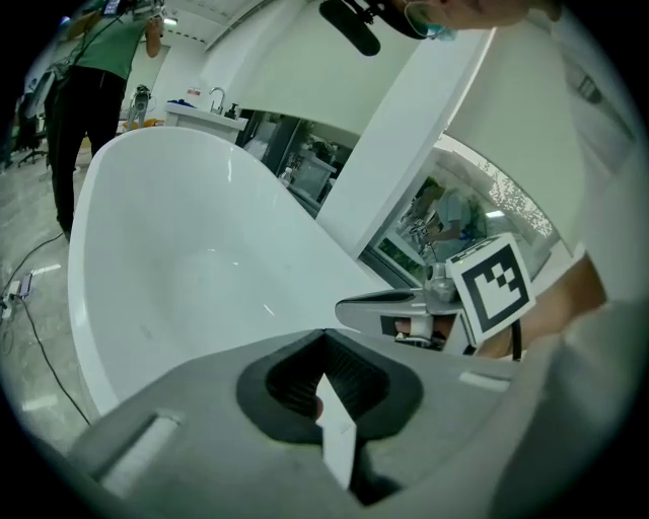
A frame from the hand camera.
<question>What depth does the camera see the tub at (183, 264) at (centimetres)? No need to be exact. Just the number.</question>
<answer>58</answer>
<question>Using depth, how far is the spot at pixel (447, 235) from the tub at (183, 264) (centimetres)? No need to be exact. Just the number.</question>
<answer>137</answer>
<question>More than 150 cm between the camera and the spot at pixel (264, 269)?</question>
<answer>nope</answer>
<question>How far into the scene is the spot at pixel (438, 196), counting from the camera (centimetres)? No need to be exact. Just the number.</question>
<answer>69</answer>
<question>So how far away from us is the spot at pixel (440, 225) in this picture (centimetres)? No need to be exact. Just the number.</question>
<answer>72</answer>
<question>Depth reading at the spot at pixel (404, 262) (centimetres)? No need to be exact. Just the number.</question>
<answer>88</answer>
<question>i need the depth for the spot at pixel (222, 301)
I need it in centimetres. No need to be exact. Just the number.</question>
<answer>58</answer>
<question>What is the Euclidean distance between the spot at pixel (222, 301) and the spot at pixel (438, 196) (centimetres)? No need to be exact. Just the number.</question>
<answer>119</answer>
